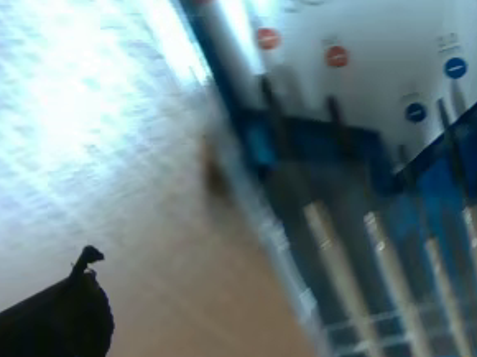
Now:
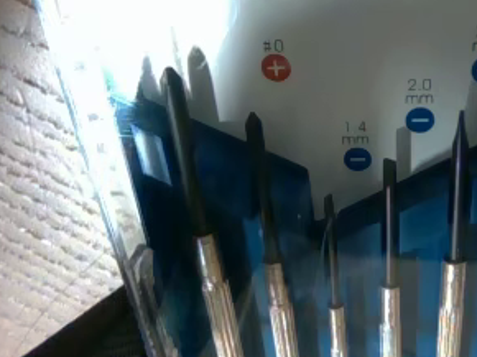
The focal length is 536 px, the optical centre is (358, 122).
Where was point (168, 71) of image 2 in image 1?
moved
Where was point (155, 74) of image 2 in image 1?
moved
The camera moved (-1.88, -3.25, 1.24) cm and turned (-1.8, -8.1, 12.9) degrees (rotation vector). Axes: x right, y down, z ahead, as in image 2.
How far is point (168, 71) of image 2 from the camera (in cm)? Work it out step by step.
Same point in image 1: it moved, so can't triangulate
Depth by eye ~ 6.1 cm
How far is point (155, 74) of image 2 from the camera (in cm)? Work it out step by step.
Same point in image 1: it moved, so can't triangulate
Depth by eye ~ 6.1 cm
